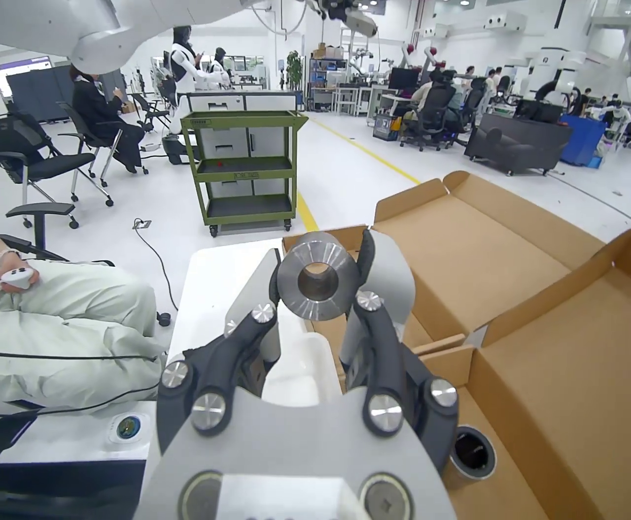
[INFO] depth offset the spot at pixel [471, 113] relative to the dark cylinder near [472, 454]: 301.0cm
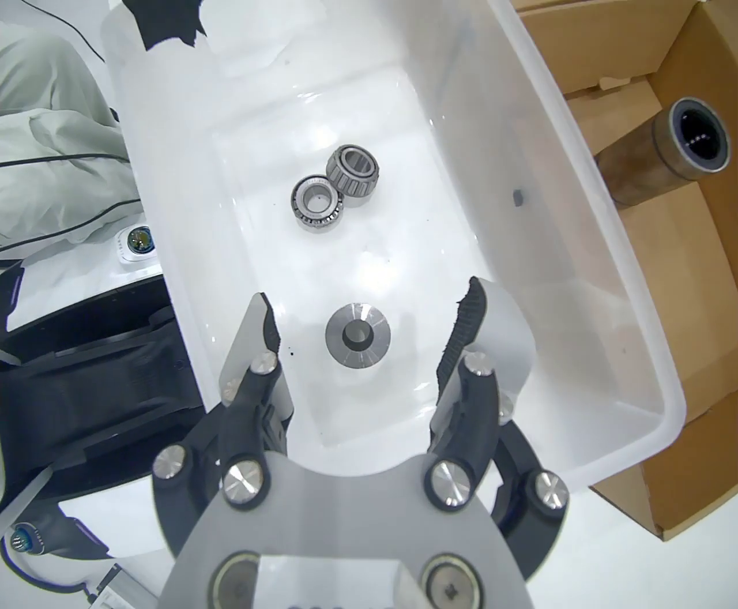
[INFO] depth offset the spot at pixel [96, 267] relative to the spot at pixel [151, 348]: -6.7cm
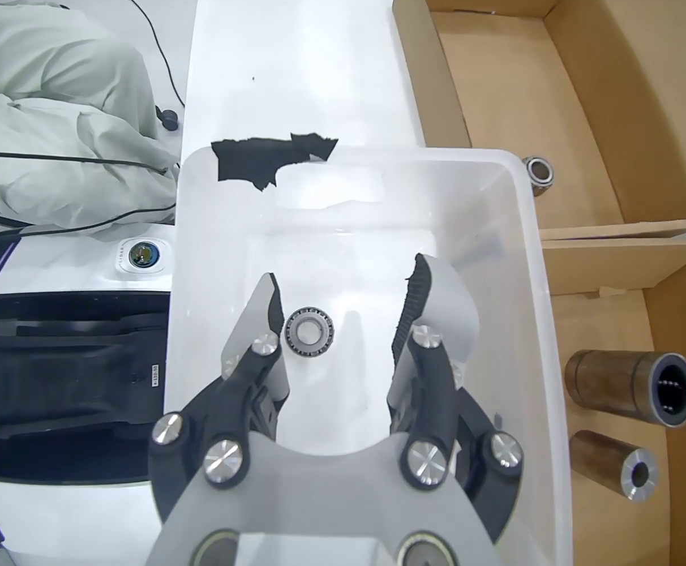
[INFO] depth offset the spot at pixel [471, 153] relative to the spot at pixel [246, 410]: 8.3cm
